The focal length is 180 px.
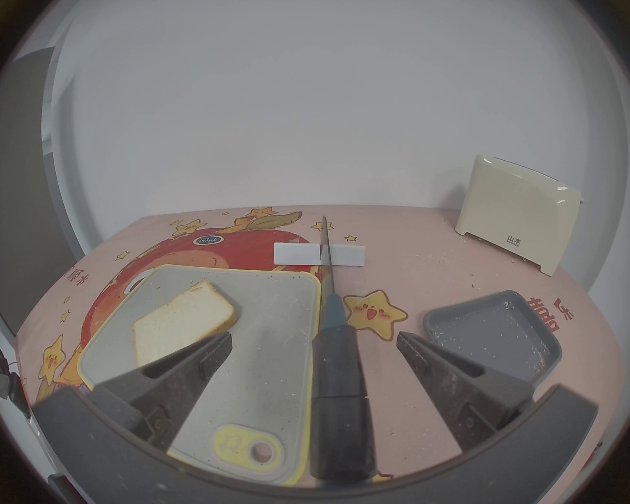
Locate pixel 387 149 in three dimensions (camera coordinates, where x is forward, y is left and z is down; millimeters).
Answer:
(358, -169, -239)

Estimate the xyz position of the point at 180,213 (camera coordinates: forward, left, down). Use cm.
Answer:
(45.2, 40.9, -11.6)

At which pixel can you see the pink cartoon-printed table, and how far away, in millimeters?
(410, 273), 206 millimeters

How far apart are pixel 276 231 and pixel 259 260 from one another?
9.1 cm

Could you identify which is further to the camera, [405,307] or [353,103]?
[353,103]

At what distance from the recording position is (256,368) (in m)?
0.115

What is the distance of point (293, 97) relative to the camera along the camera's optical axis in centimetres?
30.7

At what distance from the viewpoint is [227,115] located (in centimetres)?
32.4

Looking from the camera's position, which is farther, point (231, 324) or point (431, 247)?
point (431, 247)

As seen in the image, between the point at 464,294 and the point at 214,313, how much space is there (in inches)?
10.63

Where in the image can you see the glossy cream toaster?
(517,219)

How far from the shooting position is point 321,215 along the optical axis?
1.235 feet

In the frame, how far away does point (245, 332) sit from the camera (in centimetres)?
14.3

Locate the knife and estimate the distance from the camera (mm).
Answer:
(338,396), 56 mm

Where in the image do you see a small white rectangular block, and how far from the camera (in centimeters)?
(299, 254), 22.3 centimeters

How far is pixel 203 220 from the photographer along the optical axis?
38.9 cm

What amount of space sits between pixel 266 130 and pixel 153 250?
1.161 ft

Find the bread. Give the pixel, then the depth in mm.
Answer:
(183,321), 141 mm

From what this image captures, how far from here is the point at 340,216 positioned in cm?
37.1

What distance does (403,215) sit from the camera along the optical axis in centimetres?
37.4

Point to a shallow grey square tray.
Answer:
(493, 334)

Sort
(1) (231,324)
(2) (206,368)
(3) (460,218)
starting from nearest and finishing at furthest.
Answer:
(2) (206,368) < (1) (231,324) < (3) (460,218)

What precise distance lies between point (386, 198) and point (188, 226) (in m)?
0.491
